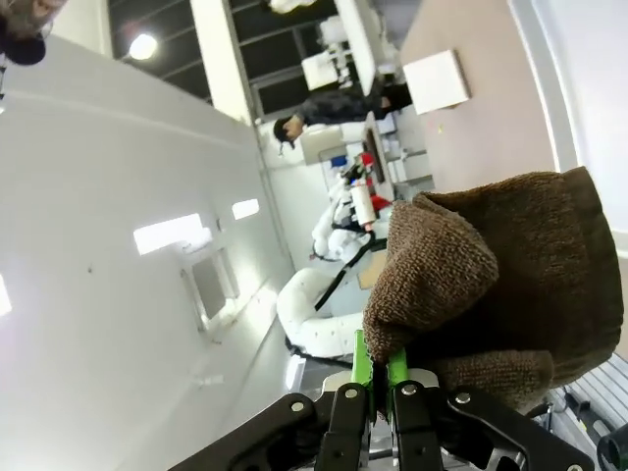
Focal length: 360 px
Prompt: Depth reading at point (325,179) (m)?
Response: 6.08 m

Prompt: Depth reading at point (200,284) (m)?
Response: 3.16 m

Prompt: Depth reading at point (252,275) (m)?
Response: 4.51 m

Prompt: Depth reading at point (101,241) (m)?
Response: 1.99 m

